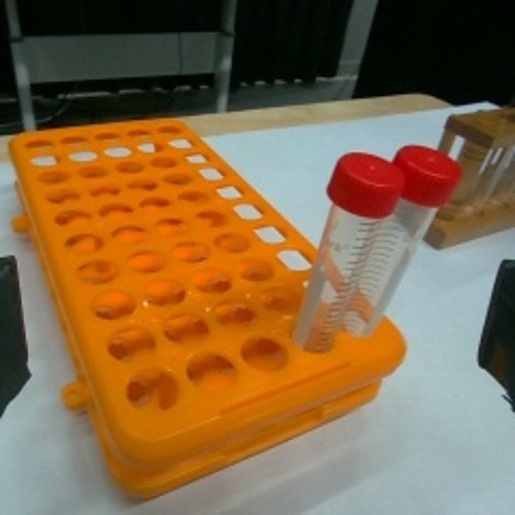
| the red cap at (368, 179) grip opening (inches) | 0.7 |
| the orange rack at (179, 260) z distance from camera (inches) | 8.5 |
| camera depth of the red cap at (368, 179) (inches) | 5.3 |
